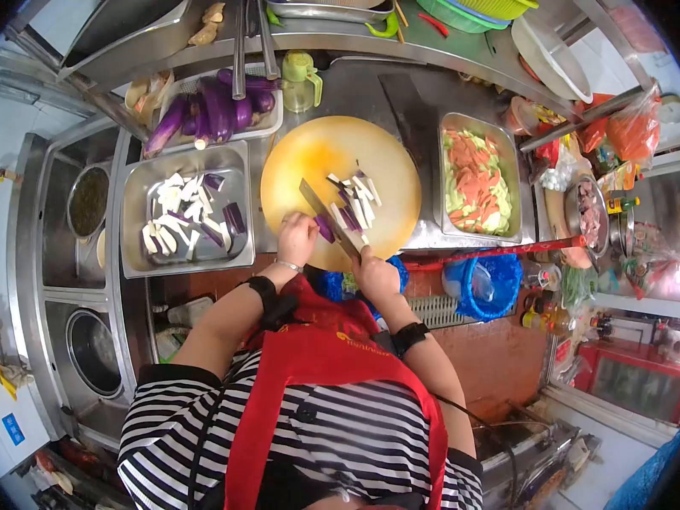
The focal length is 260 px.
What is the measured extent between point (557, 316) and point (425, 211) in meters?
1.547

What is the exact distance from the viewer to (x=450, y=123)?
0.613 metres

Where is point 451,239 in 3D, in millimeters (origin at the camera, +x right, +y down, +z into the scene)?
(297, -41, 653)

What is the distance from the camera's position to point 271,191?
54.8cm

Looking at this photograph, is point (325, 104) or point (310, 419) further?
point (325, 104)

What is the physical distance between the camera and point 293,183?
0.551 m

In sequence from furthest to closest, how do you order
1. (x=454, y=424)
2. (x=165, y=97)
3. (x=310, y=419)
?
(x=165, y=97)
(x=454, y=424)
(x=310, y=419)

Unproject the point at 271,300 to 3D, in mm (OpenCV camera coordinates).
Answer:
(-115, 77, 427)

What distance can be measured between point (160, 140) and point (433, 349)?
0.683 m

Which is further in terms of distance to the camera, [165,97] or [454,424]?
[165,97]

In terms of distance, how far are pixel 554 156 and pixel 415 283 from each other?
1.032 m

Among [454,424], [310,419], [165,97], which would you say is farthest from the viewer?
[165,97]

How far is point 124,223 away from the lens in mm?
425

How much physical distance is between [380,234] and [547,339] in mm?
2139

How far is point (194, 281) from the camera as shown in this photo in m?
1.339

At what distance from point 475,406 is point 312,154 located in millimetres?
1920

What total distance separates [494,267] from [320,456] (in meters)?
1.448

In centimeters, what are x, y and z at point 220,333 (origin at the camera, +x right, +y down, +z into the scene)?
(-15.8, 10.4, 31.0)

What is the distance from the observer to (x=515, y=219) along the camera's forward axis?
569 millimetres

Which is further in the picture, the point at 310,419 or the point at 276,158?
the point at 276,158

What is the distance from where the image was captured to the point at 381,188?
578mm

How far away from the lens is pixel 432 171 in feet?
2.045

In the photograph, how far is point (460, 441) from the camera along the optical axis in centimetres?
24.7
